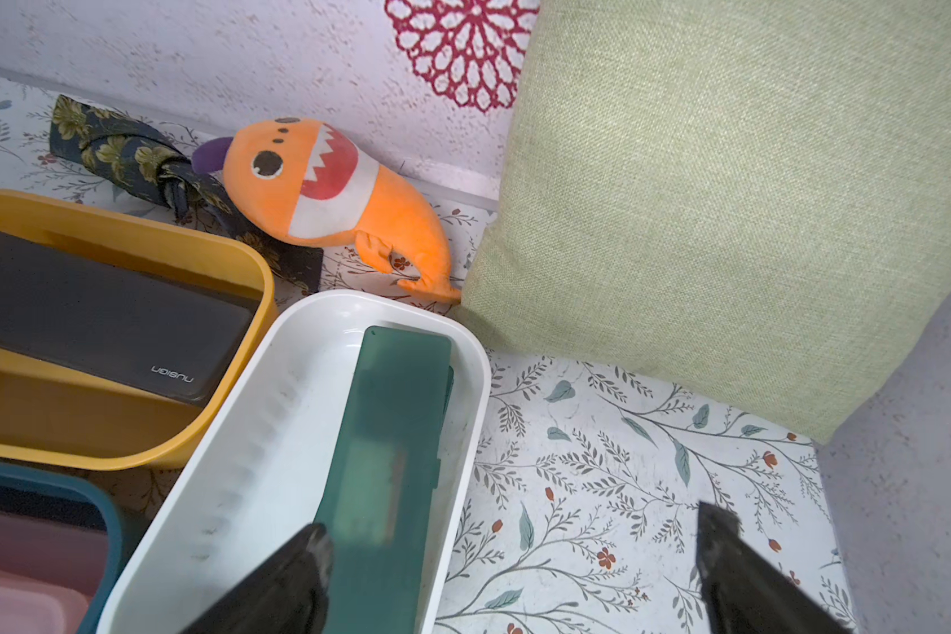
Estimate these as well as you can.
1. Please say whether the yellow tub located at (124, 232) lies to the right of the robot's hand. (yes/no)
No
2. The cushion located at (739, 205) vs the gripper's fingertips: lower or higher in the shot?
Higher
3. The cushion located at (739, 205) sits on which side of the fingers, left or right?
right
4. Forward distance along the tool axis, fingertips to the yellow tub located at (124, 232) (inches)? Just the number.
9.2
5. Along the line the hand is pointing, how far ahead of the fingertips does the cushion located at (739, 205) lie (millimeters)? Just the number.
197
